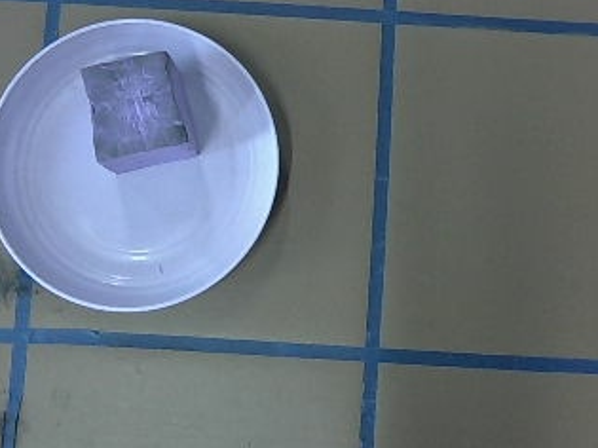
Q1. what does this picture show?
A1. a pale round dish with a purplish-grey block in it, sitting on a brownish surface marked with lines of blue tape.

Q2. Please tell me the depth of the purple block at [137, 111] as seen from the camera. Round it.
A2. Around 0.55 m.

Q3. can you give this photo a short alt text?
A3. a block in a round dish on a surface with a blue tape grid.

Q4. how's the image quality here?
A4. it's a bit soft and grainy, with dull colours and a purplish tint on the left.

Q5. How wide should I open the fingers to get around the purple block at [137, 111]? Round it.
A5. Around 0.06 m.

